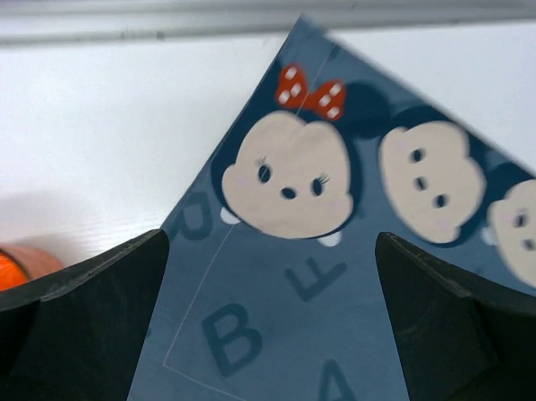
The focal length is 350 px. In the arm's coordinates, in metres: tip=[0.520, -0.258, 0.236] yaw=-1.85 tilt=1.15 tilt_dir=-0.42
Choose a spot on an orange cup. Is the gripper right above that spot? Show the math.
Orange cup: pixel (18, 266)
Spot straight below the gripper: (212, 264)
Error right in the image ~ -0.140 m
Error up in the image ~ -0.008 m
Image right, in the arm's axes = (cos(yaw), sin(yaw)) = (cos(-1.85), sin(-1.85)) = (-0.276, -0.961)
Image up, in the arm's axes = (-sin(yaw), cos(yaw)) = (0.961, -0.276)
Move = error right * image right + error up * image up = -0.140 * (-0.276, -0.961) + (-0.008) * (0.961, -0.276) = (0.031, 0.137) m
Target = tip + move = (0.520, -0.258) + (0.031, 0.137) = (0.551, -0.121) m
Length of the move = sqrt(0.031**2 + 0.137**2) = 0.140 m
Lined up (within 0.02 m)? 0.140 >= 0.02, so no
